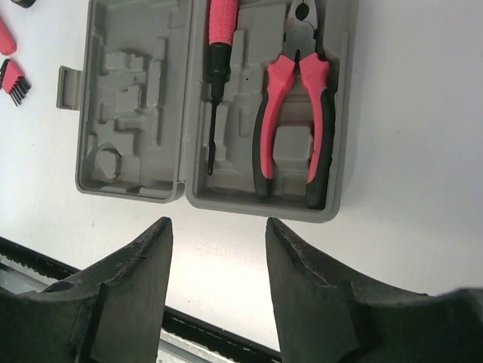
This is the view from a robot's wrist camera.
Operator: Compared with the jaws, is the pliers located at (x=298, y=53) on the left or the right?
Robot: Right.
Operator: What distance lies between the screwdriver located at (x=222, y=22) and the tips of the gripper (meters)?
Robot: 0.180 meters.
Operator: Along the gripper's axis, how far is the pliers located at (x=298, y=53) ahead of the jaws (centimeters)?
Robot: 14.1 centimeters.
